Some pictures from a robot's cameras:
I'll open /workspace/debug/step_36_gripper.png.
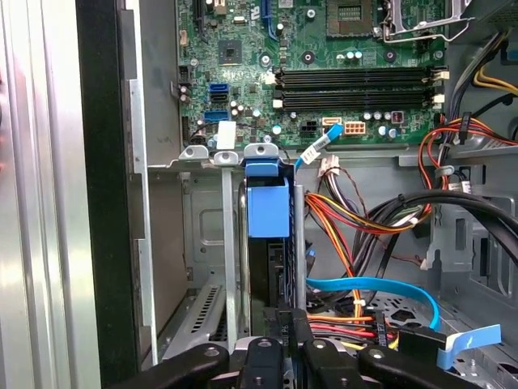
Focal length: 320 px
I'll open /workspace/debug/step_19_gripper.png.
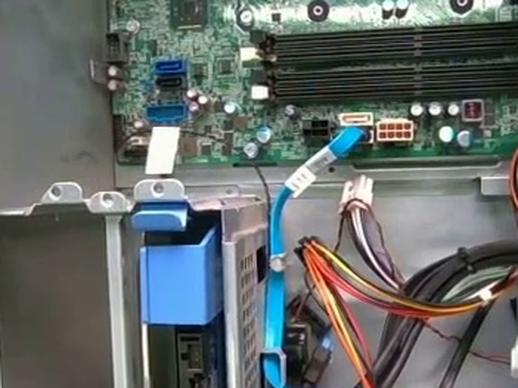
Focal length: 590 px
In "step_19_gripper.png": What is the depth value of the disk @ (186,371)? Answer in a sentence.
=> The disk @ (186,371) has a depth from the camera of 19.6 centimetres.
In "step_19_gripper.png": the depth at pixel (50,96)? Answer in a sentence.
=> From where the picture was taken, pixel (50,96) is about 28.3 centimetres away.
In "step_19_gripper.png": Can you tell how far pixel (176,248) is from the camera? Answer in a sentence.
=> The estimated depth of pixel (176,248) from the camera is 19.1 centimetres.
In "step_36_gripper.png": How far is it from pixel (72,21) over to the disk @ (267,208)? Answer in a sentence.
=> The estimated distance from the disk @ (267,208) to pixel (72,21) is 30.4 centimetres.
